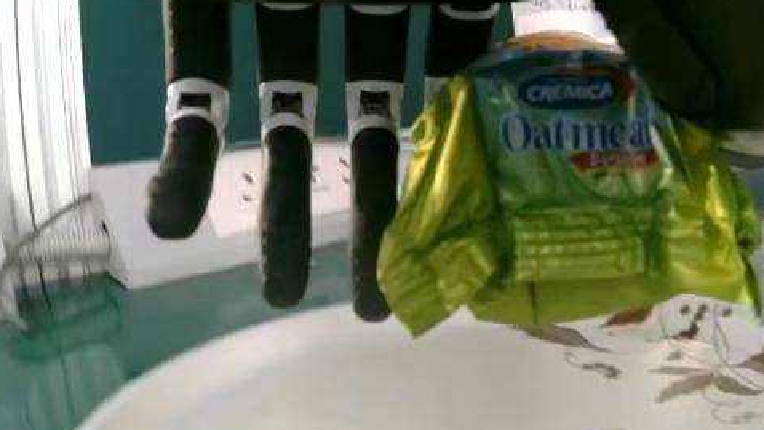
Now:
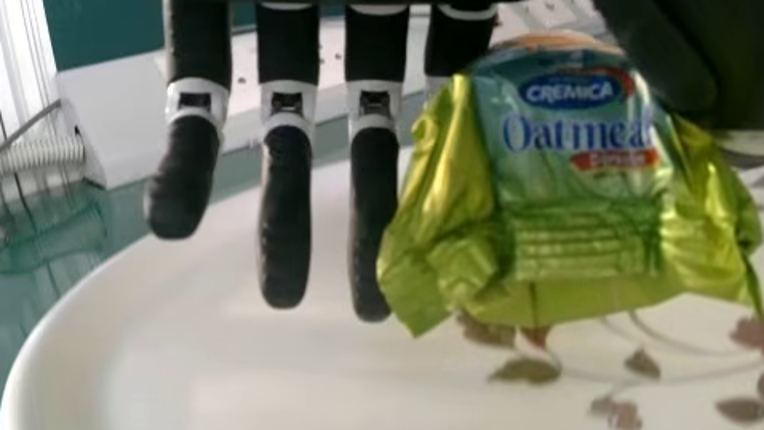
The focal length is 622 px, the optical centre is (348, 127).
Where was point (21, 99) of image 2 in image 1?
[53, 190]
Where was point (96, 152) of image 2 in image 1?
[120, 249]
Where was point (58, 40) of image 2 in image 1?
[93, 136]
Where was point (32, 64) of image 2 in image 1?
[67, 156]
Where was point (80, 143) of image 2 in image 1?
[106, 239]
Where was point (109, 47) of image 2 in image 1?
[142, 147]
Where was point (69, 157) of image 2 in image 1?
[94, 252]
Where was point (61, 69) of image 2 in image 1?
[95, 165]
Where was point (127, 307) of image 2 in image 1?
[143, 426]
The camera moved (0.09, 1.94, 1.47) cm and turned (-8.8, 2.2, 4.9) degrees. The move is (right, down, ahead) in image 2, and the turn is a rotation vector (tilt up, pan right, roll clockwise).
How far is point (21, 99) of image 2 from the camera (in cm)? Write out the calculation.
Match in image 1: (53, 190)
Lens distortion: too large to triangulate
Depth: about 39.7 cm
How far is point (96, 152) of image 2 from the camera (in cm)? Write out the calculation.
Match in image 1: (120, 249)
Lens distortion: too large to triangulate
Depth: about 37.1 cm
